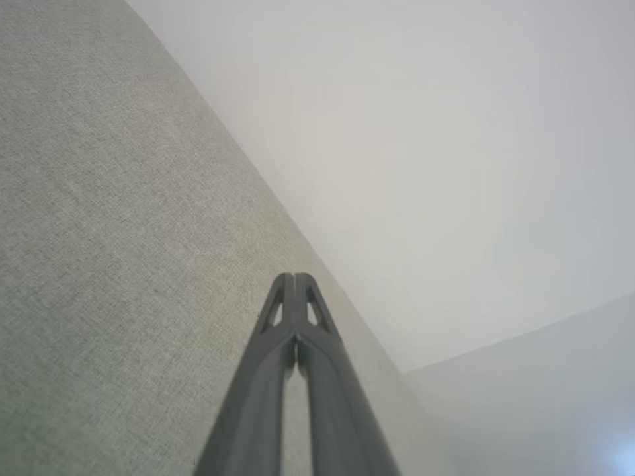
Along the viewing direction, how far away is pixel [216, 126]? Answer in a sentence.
The depth is 402 millimeters.
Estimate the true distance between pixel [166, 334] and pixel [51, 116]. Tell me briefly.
Approximately 158 millimeters.
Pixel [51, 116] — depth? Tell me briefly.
Roughly 191 millimeters.
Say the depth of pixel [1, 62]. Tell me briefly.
Looks like 177 millimeters.
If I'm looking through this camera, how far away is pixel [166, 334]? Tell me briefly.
Approximately 194 millimeters.
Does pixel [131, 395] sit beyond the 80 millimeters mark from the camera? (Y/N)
Y.
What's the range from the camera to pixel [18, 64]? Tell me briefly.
Depth: 187 millimeters.
